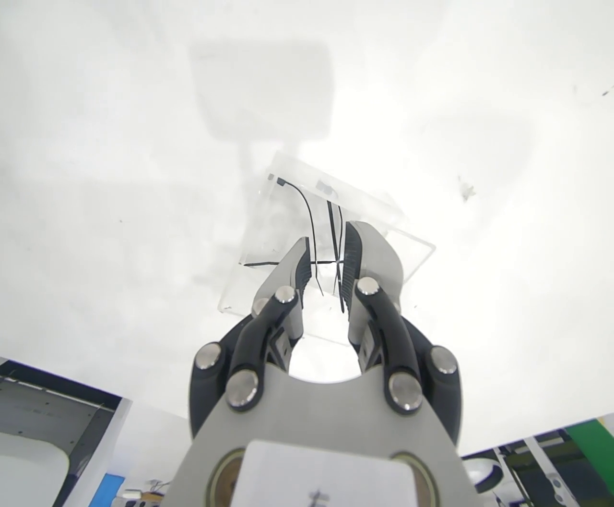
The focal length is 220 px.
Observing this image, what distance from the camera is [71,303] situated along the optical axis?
17.3cm

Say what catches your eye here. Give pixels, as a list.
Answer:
- clear plastic plate (374,202)

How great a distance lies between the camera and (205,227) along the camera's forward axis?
145 mm

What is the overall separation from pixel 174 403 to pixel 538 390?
0.449 meters

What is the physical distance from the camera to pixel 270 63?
0.343ft

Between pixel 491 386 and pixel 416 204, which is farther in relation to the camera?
pixel 491 386

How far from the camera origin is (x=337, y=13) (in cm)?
9.7

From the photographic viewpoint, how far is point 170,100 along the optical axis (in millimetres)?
110

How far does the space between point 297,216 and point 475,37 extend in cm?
13.0

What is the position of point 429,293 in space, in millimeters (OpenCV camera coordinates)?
(90, 48, 184)

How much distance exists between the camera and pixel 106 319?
0.183 meters

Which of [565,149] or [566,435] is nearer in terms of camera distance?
[565,149]

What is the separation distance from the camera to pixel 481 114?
0.120m

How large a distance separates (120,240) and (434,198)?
21.6cm

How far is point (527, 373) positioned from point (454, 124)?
307 millimetres

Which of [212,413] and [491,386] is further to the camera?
[491,386]

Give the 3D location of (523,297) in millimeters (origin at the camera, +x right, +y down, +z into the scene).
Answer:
(177, 54, 191)

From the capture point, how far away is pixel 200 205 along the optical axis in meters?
0.137
